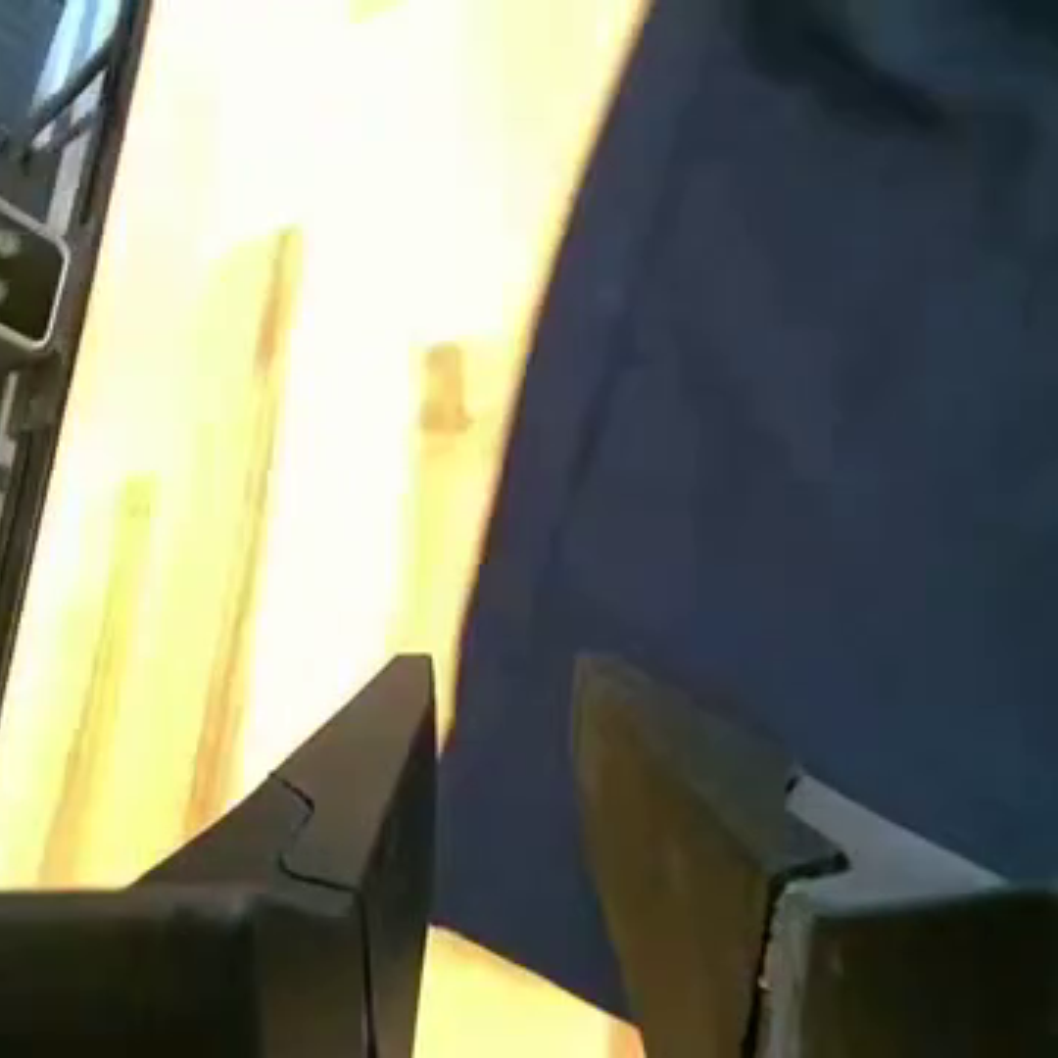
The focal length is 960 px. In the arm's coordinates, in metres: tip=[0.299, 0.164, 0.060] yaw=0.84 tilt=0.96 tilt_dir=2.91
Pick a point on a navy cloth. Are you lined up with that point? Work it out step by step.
Navy cloth: pixel (927, 456)
Spot straight below the gripper: (709, 789)
Gap right in the picture ≈ 0.044 m
Gap up in the picture ≈ 0.050 m
Picture right, in the arm's axes = (cos(yaw), sin(yaw)) = (cos(0.84), sin(0.84)) = (0.667, 0.745)
Picture up, in the arm's axes = (-sin(yaw), cos(yaw)) = (-0.745, 0.667)
Move = gap right × picture right + gap up × picture up = 0.044 × (0.667, 0.745) + 0.050 × (-0.745, 0.667) = (-0.008, 0.066) m
New position = tip + move = (0.299, 0.164) + (-0.008, 0.066) = (0.291, 0.230) m
Length of the move = √((-0.008)² + 0.066²) = 0.066 m
Lined up (within 0.02 m)? 0.066 ≥ 0.02, so no
